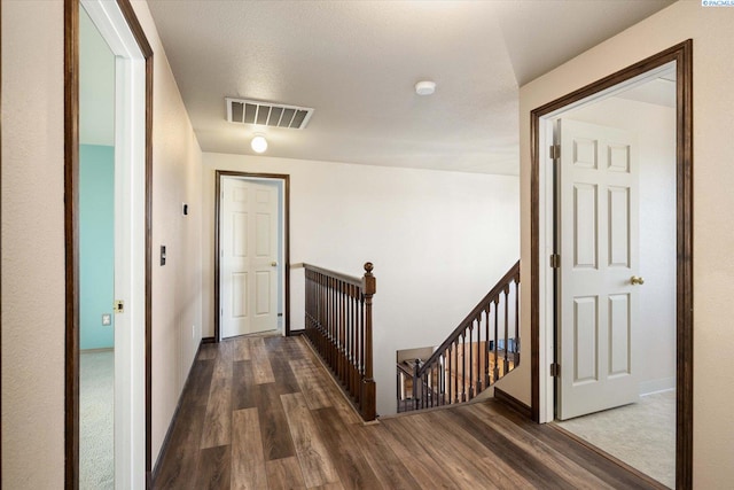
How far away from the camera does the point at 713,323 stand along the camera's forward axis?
1.52 metres

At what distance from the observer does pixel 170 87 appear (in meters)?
2.23

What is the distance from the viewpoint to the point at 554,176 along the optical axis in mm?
2426

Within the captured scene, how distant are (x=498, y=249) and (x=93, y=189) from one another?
549cm

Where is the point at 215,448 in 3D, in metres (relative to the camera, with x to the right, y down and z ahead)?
(-0.85, 1.14, 2.03)

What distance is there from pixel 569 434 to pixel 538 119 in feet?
6.52

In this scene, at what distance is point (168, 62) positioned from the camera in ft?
7.04

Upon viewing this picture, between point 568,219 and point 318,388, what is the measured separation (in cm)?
221

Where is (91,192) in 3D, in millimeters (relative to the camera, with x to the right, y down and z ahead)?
(-3036, -581, 3998)

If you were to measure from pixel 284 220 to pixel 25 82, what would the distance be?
153 inches

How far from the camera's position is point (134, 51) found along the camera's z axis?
1.56 m

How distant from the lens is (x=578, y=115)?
2.54 meters

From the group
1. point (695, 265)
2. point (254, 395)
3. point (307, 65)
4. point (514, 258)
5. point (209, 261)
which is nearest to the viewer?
point (695, 265)

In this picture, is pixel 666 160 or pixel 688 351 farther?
pixel 666 160

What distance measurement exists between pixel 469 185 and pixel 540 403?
12.6 feet

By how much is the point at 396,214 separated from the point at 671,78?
3.28 meters

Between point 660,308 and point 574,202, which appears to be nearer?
point 574,202

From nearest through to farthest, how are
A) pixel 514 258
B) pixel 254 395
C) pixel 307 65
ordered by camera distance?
pixel 307 65
pixel 254 395
pixel 514 258

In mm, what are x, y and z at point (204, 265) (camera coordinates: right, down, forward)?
(-1941, 247, 4344)

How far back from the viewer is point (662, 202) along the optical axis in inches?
115

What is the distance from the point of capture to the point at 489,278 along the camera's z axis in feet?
18.9

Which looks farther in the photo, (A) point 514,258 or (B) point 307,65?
(A) point 514,258

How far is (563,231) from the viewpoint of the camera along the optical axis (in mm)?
2404
